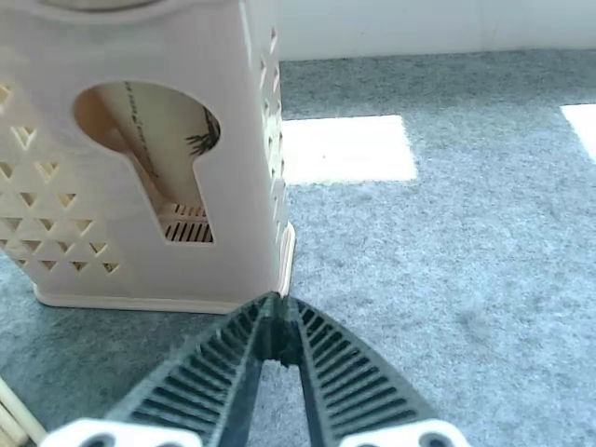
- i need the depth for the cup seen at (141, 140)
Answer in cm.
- 15.1 cm
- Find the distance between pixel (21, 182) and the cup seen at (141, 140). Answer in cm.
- 5.5 cm
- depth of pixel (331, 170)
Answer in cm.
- 30.6 cm
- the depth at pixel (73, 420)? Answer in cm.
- 18.7 cm
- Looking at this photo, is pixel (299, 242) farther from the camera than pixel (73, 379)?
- Yep
